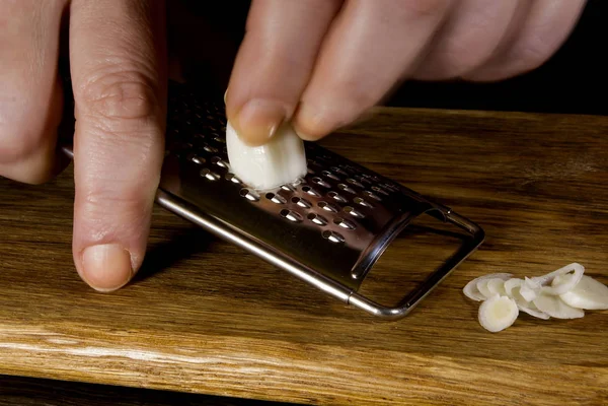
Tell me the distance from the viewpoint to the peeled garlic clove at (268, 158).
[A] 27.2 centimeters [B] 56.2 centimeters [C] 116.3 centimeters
A
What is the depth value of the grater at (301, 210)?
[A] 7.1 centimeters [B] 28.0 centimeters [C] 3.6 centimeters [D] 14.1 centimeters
B
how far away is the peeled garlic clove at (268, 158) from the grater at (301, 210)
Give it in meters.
0.017 meters.
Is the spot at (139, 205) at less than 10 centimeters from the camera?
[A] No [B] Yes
A
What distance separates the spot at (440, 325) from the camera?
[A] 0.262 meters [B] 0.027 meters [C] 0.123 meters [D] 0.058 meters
A
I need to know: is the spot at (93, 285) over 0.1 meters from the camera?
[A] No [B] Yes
B
